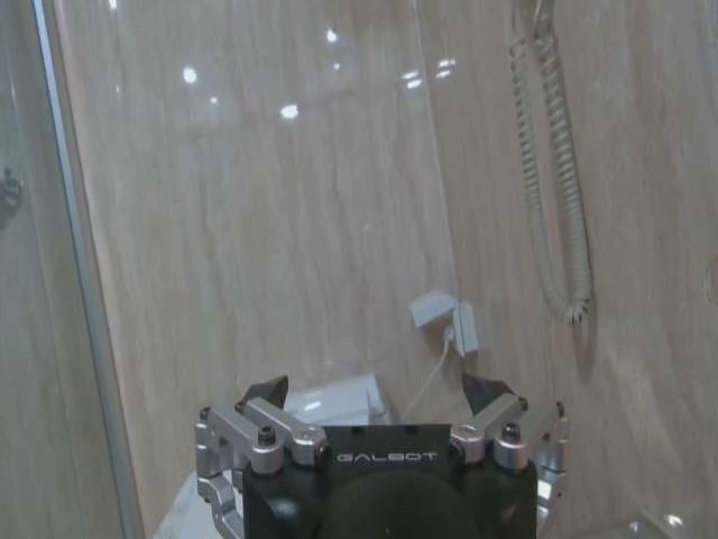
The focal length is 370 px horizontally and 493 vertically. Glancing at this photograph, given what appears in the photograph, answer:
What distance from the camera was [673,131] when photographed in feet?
0.861

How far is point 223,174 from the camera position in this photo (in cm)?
107.0

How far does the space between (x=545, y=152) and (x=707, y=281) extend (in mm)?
175

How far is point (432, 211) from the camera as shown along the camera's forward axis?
41.27 inches

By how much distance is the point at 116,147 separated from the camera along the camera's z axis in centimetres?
106.8

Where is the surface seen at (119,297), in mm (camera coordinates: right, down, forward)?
(-731, 57, 1070)

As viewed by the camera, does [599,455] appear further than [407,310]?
No

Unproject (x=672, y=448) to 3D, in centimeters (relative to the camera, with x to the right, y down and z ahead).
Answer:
(26.5, 11.3, 30.1)

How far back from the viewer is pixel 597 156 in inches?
13.72

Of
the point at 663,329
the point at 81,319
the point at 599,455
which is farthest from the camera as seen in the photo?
the point at 81,319

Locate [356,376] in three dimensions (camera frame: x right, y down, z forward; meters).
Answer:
(-0.017, 0.224, 1.029)

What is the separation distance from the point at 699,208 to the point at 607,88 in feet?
0.392

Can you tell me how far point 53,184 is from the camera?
39.74 inches

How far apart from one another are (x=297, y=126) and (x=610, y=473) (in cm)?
95.5

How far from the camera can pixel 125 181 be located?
1072 millimetres

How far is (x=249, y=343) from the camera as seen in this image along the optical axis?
105.6cm

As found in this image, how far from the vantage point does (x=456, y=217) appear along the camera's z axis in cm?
93.5

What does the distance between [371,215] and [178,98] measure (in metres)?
0.632

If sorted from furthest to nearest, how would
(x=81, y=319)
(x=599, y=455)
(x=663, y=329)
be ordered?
(x=81, y=319) > (x=599, y=455) > (x=663, y=329)

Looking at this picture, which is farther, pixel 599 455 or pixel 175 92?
pixel 175 92

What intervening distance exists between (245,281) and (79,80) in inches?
26.66

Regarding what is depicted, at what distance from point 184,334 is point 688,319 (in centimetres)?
111.2

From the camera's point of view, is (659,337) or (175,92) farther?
(175,92)
